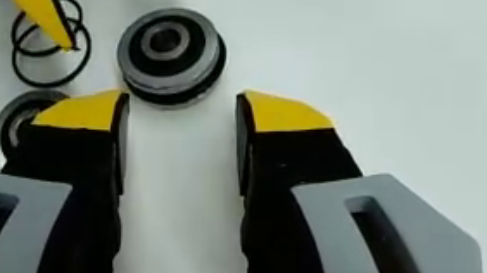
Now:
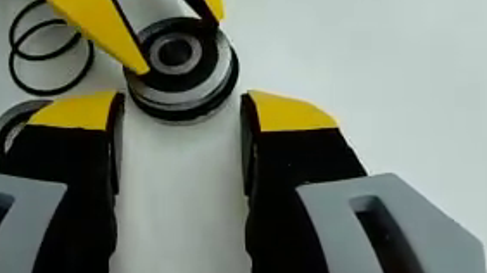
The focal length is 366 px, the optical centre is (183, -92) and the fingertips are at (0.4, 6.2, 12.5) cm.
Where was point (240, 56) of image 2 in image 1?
[227, 42]
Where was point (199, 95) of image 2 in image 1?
[187, 79]
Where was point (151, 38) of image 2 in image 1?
[142, 28]
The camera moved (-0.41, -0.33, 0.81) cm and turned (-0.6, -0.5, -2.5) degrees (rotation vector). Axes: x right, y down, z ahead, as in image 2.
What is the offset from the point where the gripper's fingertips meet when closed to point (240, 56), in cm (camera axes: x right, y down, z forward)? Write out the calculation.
In image 1: (227, 42)
Lens distortion: too large to triangulate
Depth by eye ~ 14.4 cm
Right of the camera ~ 2.4 cm
Down from the camera ~ 6.2 cm
Offset = (right, down, depth) - fingertips = (2.4, 6.2, 14.4) - (0.4, 6.2, 12.5) = (2.0, 0.0, 1.9) cm
Would the fingertips close on that exact spot? no
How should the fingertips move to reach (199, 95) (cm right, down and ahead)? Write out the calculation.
In image 1: (187, 79)
Lens distortion: too large to triangulate
Depth by eye ~ 11.5 cm
Right of the camera ~ 0.6 cm
Down from the camera ~ 6.5 cm
Offset = (right, down, depth) - fingertips = (0.6, 6.5, 11.5) - (0.4, 6.2, 12.5) = (0.2, 0.3, -1.0) cm
Would the fingertips close on that exact spot? yes
